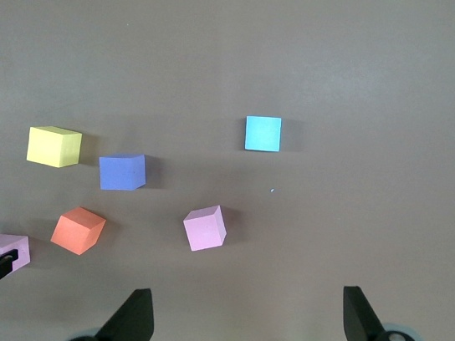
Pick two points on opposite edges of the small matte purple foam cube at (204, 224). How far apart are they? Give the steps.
Actual size: about 7.7 cm
Edge pixels: (201, 209), (209, 247)
Size in the image = sqrt((209 - 201)^2 + (247 - 209)^2) = 39 px
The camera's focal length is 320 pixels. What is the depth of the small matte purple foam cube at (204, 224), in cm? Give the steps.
Depth = focal length * actual size / size in the image = 320 * 7.7 / 39 = 63.2 cm
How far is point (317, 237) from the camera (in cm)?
65.8
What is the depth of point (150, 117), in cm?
62.6
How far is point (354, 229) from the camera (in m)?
0.651
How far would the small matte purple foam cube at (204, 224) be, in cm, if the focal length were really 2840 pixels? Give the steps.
Depth = focal length * actual size / size in the image = 2840 * 7.7 / 39 = 560.7 cm
